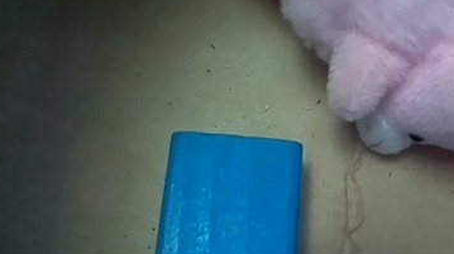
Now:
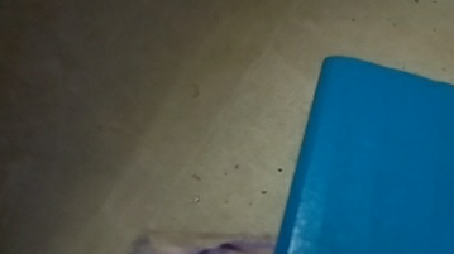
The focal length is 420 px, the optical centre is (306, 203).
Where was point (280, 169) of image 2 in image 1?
[153, 228]
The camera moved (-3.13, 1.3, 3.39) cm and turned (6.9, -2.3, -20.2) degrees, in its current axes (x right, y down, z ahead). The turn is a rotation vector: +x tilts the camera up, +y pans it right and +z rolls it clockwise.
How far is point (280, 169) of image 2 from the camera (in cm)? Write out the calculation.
Match in image 1: (153, 228)
Lens distortion: small
With the camera's turn undone = (153, 228) rotated by (-6.9, 2.3, 20.2) degrees = (163, 226)
Parallax in x = 163 - 280 = -117 px
Pixels from centre = 163 - 306 = -143 px
Depth = (focal length × move right - pixels from centre × move ahead) / parallax = (420 × (-3.13) - (-143) × 3.39) / (-117) = (-1314.6 - (-484.77)) / (-117) = -829.83 / (-117) = 7.1 cm
